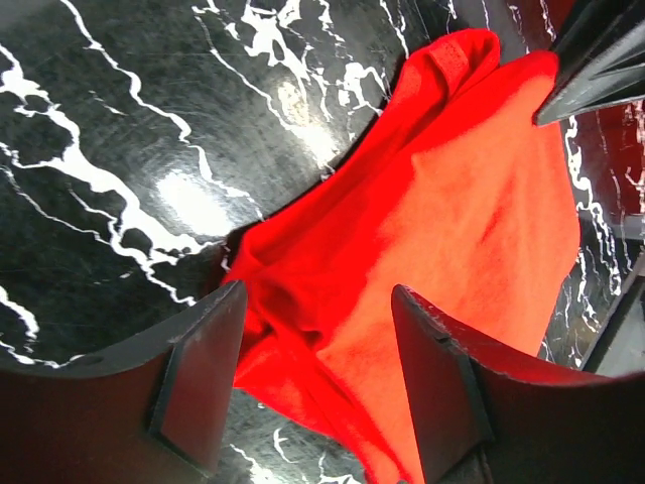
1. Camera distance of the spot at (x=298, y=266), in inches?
6.9 inches
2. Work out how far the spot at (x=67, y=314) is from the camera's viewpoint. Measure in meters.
0.148 meters
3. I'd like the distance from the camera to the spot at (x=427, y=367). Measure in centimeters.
10.3 centimeters
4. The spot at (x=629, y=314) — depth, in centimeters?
47.5 centimeters
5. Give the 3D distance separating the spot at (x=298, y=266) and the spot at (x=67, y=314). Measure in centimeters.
9.2 centimeters
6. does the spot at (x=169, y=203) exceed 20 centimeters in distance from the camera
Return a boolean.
false
